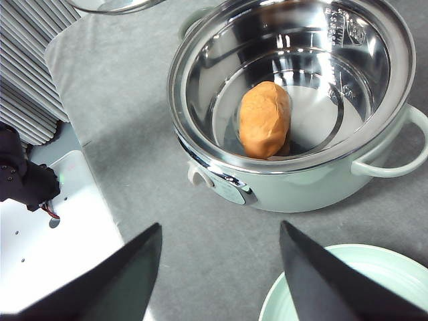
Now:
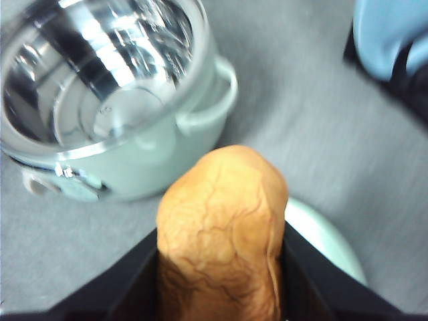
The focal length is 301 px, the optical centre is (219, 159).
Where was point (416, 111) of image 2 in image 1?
out of view
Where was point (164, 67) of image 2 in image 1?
[330, 83]
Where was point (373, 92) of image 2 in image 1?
out of view
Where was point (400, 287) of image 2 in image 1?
out of view
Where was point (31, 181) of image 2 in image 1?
[196, 173]
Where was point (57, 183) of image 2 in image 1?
[215, 181]
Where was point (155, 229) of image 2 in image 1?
moved
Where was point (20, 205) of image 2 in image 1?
[162, 176]
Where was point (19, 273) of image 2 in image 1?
hidden
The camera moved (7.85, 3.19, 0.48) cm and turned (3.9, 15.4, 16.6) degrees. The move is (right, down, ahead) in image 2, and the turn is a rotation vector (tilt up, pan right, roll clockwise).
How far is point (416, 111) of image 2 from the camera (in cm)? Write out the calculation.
Match in image 1: out of view, so can't triangulate
Depth ≈ 34.4 cm
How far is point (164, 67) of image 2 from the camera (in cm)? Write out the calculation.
Match in image 1: (330, 83)
Lens distortion: small
Corrected for the turn = (330, 83) rotated by (-3.9, -15.4, -16.6) degrees = (223, 92)
Parallax in x = 223 − 164 = 59 px
Pixels from centre = 223 − 219 = 4 px
Depth = (focal length × move right − pixels from centre × move ahead) ÷ parallax = (301 × 7.85 − 4 × 0.48) ÷ 59 = (2362.85 − 1.92) ÷ 59 = 2360.93 ÷ 59 = 40.0 cm
